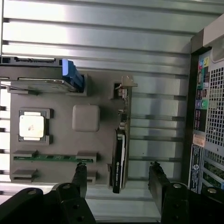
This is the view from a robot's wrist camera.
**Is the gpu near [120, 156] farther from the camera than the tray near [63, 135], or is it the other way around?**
the tray

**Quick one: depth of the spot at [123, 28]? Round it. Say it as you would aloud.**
thirty-four centimetres

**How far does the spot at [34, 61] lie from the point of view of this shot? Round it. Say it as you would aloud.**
eighteen centimetres

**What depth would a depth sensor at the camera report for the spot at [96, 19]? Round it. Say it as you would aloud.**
thirty-four centimetres

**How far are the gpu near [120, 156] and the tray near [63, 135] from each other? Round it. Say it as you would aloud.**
twelve centimetres

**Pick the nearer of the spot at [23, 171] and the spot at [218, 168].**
the spot at [218, 168]

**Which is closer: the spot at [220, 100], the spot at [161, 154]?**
the spot at [220, 100]

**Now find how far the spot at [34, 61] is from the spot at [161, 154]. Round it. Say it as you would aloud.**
twenty-seven centimetres

